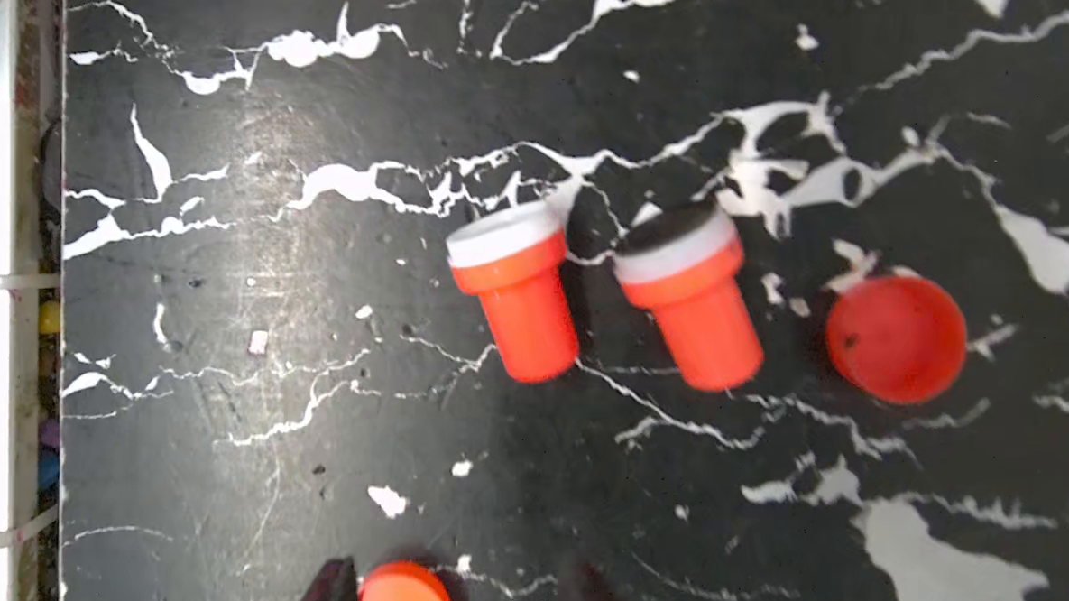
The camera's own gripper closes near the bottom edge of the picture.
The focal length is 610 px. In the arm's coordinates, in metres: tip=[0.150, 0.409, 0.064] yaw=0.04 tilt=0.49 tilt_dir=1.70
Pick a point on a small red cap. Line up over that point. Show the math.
Small red cap: pixel (897, 326)
Spot straight below the gripper: (474, 473)
Error right in the picture ≈ 0.096 m
Error up in the picture ≈ 0.035 m
Picture right, in the arm's axes = (cos(yaw), sin(yaw)) = (cos(0.04), sin(0.04)) = (0.999, 0.040)
Picture up, in the arm's axes = (-sin(yaw), cos(yaw)) = (-0.040, 0.999)
Move = error right · picture right + error up · picture up = 0.096 · (0.999, 0.040) + 0.035 · (-0.040, 0.999) = (0.095, 0.039) m
Target = tip + move = (0.150, 0.409) + (0.095, 0.039) = (0.245, 0.448) m
Distance to move = √(0.095² + 0.039²) = 0.103 m
Lined up already (within 0.02 m)? 0.103 ≥ 0.02, so no
